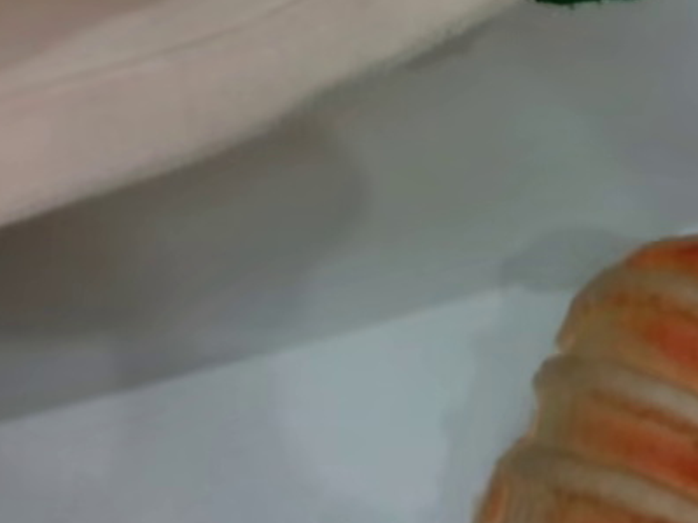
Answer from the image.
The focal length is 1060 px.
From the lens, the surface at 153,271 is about 232 mm away.
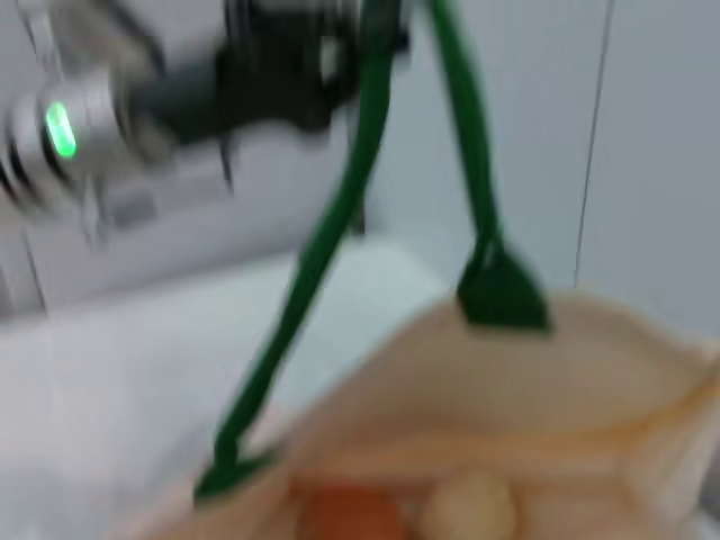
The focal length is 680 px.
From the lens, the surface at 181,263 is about 758 mm away.
